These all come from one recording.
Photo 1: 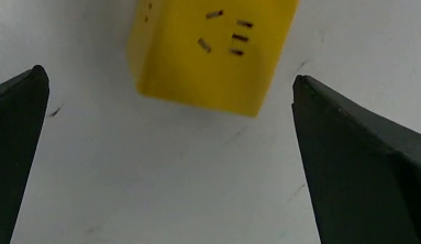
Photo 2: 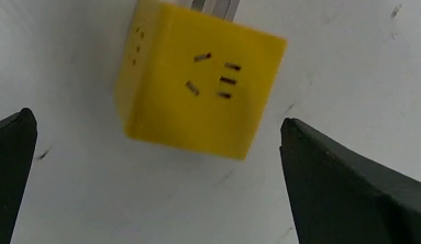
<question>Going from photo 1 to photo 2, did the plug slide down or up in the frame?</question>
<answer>down</answer>
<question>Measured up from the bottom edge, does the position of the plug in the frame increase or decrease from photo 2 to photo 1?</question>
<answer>increase</answer>
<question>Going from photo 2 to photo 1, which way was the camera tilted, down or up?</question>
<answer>down</answer>
